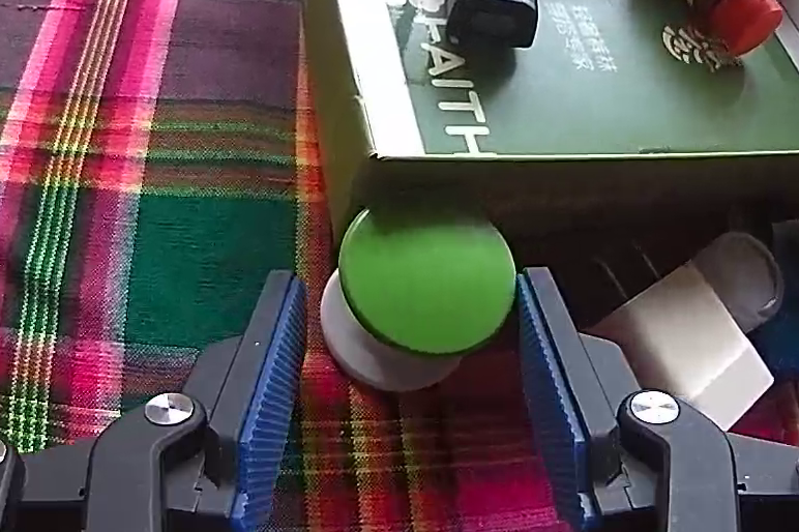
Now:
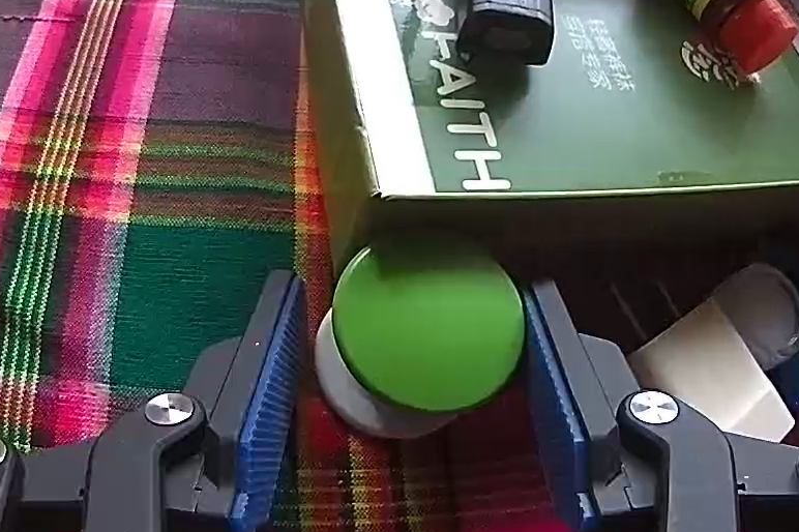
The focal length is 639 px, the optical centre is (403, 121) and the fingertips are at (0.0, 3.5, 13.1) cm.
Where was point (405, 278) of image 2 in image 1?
[402, 235]
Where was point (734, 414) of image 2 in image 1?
[712, 370]
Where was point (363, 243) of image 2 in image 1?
[362, 204]
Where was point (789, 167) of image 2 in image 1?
[766, 140]
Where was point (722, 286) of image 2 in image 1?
[703, 251]
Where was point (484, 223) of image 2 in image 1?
[475, 184]
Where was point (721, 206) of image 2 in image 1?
[700, 175]
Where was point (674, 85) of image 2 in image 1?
[655, 66]
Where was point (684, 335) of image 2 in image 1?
[664, 296]
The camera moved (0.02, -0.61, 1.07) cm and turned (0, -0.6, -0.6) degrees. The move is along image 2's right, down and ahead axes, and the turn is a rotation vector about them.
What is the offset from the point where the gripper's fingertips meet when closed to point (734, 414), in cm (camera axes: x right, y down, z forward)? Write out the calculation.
Match in image 1: (712, 370)
Lens distortion: too large to triangulate
Estimated depth ≈ 11.5 cm
Right of the camera ≈ 7.2 cm
Down from the camera ≈ 6.4 cm
From the fingertips = (right, down, depth) - fingertips = (7.2, 6.4, 11.5) - (0.0, 3.5, 13.1) = (7.2, 2.9, -1.6) cm
Between the fingers? no
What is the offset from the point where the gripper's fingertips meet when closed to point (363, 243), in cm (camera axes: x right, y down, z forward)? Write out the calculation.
Match in image 1: (362, 204)
Lens distortion: small
Corrected for the turn = (362, 204) rotated by (0, 0.6, 0.6) degrees = (368, 204)
Parallax in y = 204 - 243 = -39 px
Pixels from centre = 204 - 121 = 83 px
Depth = (focal length × move down - pixels from centre × move ahead) / parallax = (639 × (-0.61) - 83 × 1.07) / (-39) = (-389.79 - 88.81) / (-39) = -478.6 / (-39) = 12.3 cm
Right of the camera = (x - centre x) × depth / focal length = (363 - 403) × 12.3 / 639 = -0.8 cm
Down from the camera = (y - centre y) × depth / focal length = (243 - 121) × 12.3 / 639 = 2.3 cm
From the fingertips = (right, down, depth) - fingertips = (-0.8, 2.3, 12.3) - (0.0, 3.5, 13.1) = (-0.8, -1.2, -0.8) cm
Between the fingers? maybe
